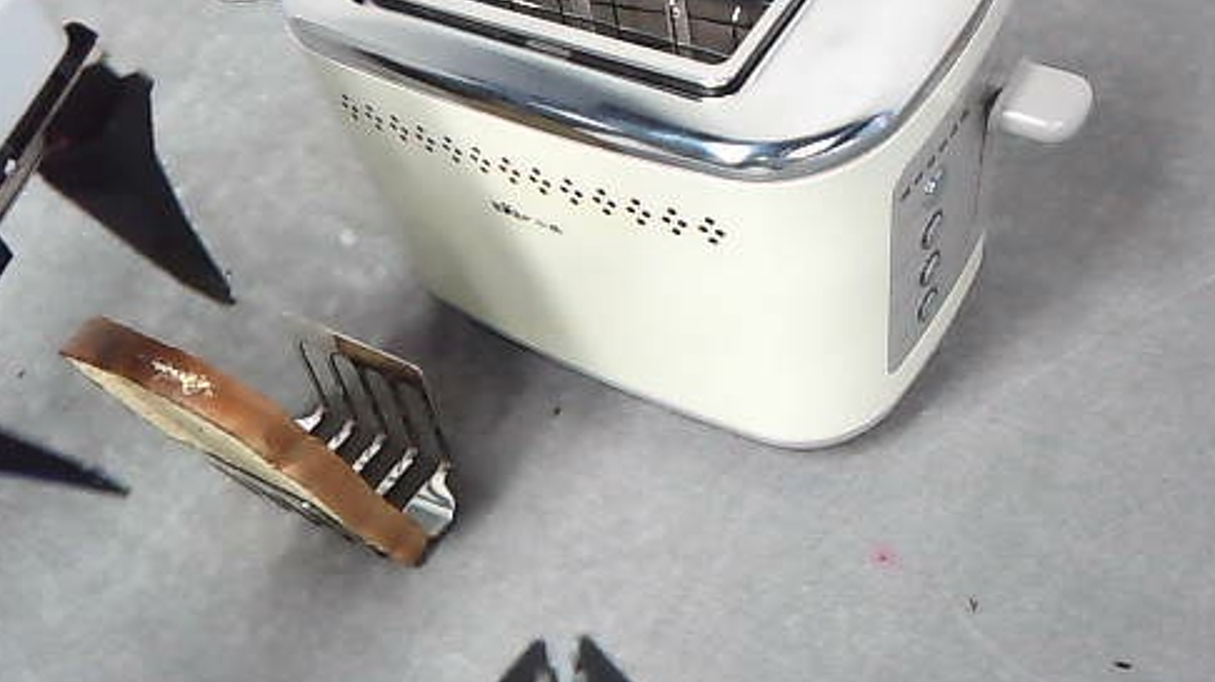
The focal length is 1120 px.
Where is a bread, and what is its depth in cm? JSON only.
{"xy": [173, 390], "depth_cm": 37.8}
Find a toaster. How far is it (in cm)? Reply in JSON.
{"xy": [673, 111], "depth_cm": 33.5}
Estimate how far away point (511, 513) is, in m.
0.49
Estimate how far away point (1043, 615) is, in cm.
41.7
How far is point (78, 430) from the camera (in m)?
0.57
